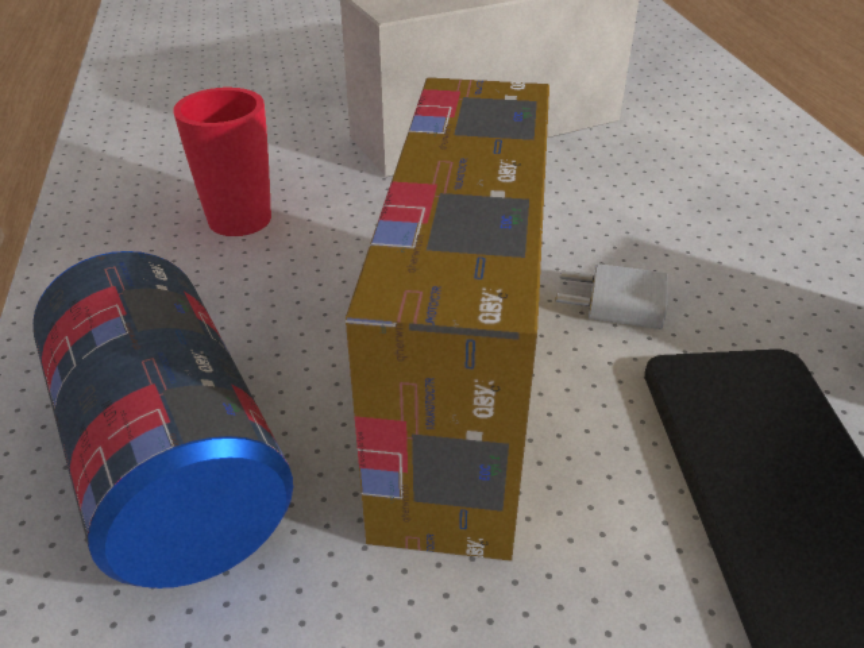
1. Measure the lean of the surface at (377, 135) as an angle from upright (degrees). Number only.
0
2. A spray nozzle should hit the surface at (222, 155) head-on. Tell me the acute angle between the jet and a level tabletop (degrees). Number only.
4
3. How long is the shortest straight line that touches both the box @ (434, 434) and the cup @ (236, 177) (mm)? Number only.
98
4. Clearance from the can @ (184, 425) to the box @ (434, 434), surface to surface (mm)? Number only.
24
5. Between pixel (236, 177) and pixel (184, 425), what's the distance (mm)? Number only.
203
